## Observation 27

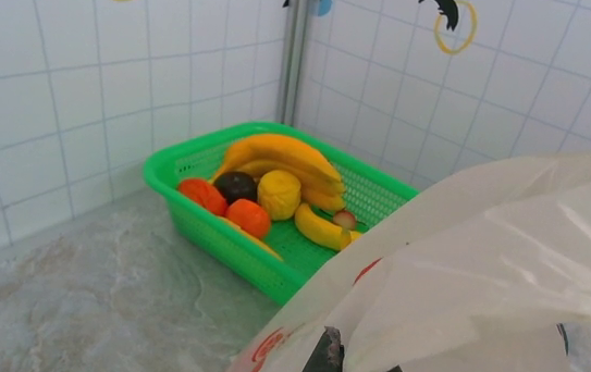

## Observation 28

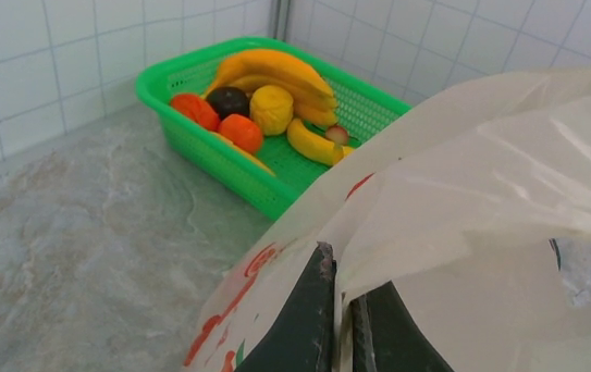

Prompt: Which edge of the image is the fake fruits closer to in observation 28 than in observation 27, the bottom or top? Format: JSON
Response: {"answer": "top"}

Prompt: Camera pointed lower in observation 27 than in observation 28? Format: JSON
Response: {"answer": "no"}

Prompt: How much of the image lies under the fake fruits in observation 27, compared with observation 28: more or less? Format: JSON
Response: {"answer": "less"}

